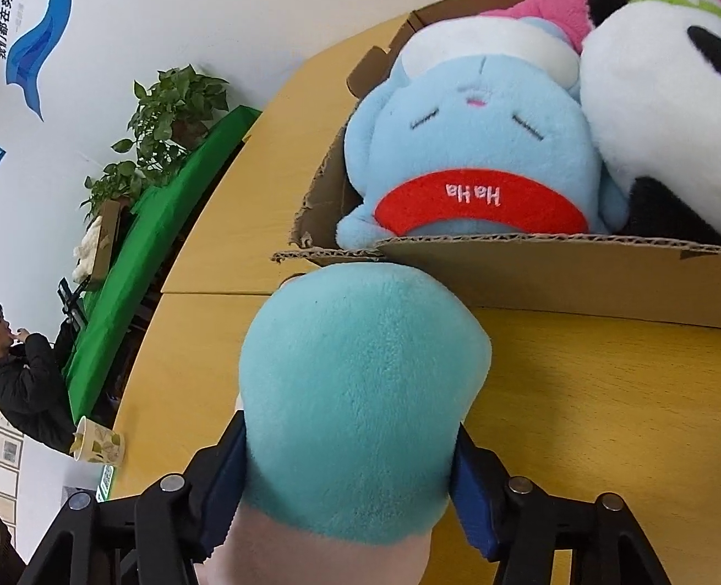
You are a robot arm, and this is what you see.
point (140, 156) camera distance ... 37 inches
point (542, 528) z-depth ... 2 inches
which nearer point (135, 176) or point (192, 494) ... point (192, 494)
direct distance point (86, 246)–point (135, 176) ... 13 inches
